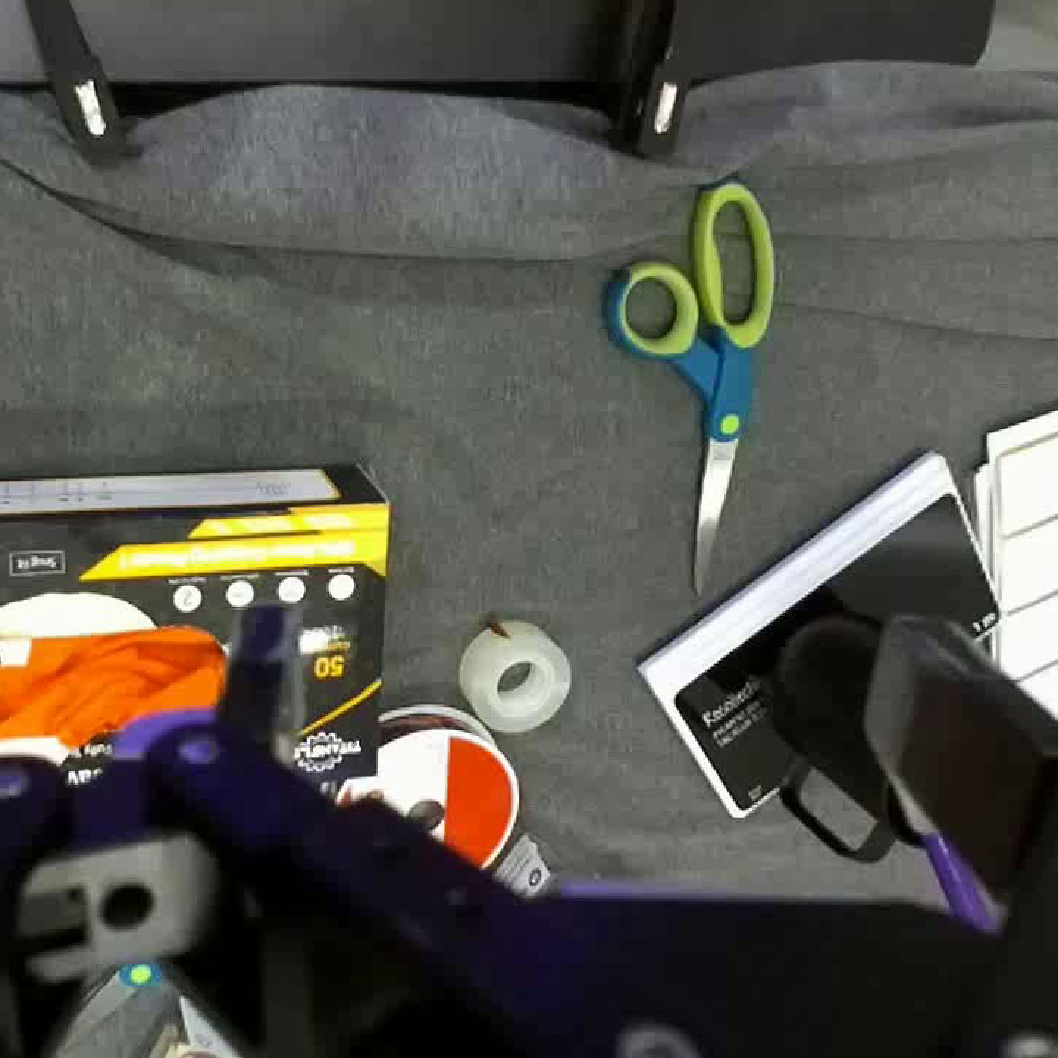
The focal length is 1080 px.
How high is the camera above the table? 46.6 centimetres.
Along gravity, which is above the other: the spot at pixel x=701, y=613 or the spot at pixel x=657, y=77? The spot at pixel x=657, y=77.
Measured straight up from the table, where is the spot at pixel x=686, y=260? 0.0 centimetres.
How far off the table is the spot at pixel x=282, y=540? 6.0 centimetres.
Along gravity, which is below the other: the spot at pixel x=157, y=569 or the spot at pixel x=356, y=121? The spot at pixel x=356, y=121.
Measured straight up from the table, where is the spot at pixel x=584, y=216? 2.9 centimetres.
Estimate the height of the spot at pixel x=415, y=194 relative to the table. 2.9 centimetres.
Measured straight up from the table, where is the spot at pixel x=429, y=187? 2.8 centimetres.
